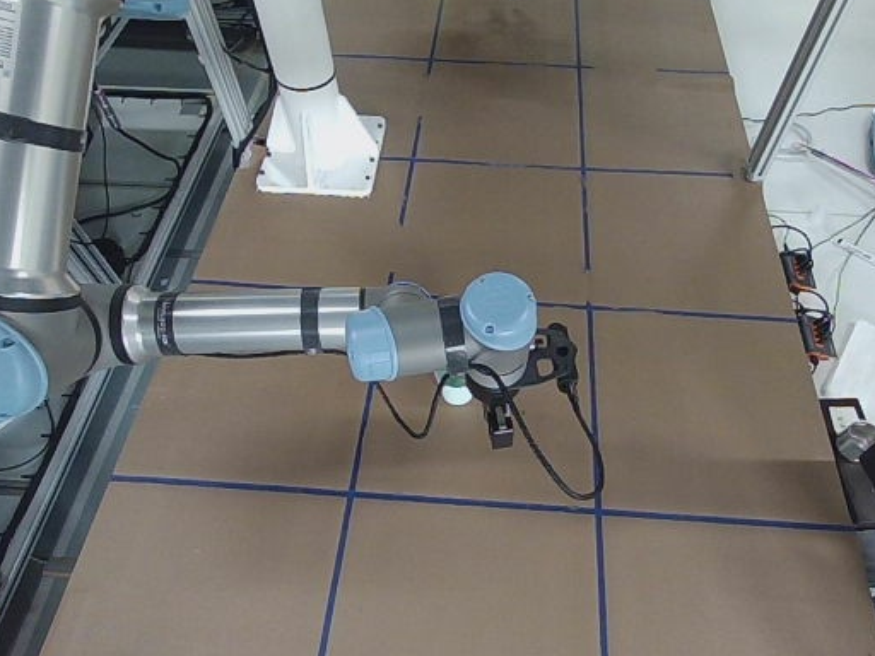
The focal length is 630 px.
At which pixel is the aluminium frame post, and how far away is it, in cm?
(812, 64), 118.4 cm
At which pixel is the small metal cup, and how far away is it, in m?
(855, 439), 1.088 m
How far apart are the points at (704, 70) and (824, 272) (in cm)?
64.6
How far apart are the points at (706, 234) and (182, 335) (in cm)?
106.2
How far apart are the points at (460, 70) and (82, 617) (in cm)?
144.9
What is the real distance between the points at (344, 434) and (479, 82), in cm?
102.6
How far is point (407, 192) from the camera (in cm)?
141.7
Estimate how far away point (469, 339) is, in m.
0.63
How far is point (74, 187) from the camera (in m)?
0.60
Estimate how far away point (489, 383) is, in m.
0.72
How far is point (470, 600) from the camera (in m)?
0.93
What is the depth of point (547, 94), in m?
1.63
